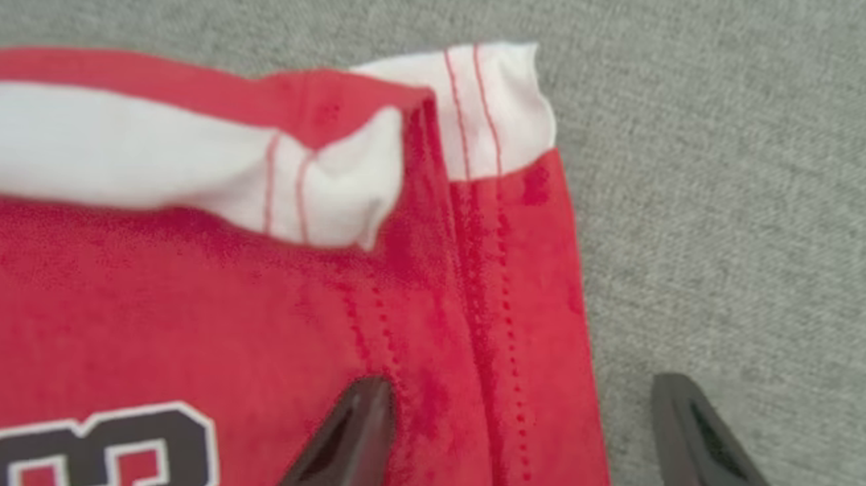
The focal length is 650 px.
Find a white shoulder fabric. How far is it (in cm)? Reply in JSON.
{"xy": [479, 77], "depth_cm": 10.5}
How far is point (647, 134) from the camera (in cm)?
11.8
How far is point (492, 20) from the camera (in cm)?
12.0
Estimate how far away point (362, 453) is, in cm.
8.7
